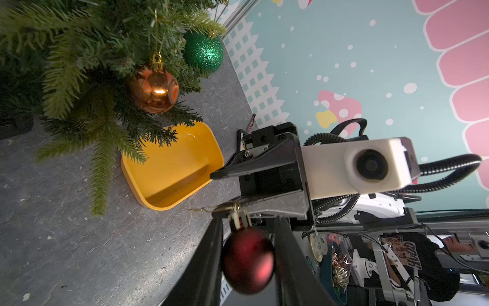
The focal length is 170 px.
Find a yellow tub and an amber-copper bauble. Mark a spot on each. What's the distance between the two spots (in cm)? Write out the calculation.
Yellow tub: pixel (175, 171), depth ≈ 47.3 cm
Amber-copper bauble: pixel (153, 85), depth ≈ 15.8 cm
Offset in the image plane ≈ 15.8 cm
Depth offset = 47.3 - 15.8 = 31.5 cm
Total distance = √(offset in the image plane² + depth offset²) = √(15.8² + 31.5²) = 35.2 cm
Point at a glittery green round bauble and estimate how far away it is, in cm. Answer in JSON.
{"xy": [202, 52], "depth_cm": 21.8}
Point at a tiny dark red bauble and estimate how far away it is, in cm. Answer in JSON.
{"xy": [247, 256], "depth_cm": 7.7}
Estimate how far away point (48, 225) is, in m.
0.279
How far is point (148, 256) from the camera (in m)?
0.366
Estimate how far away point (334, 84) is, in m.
0.666
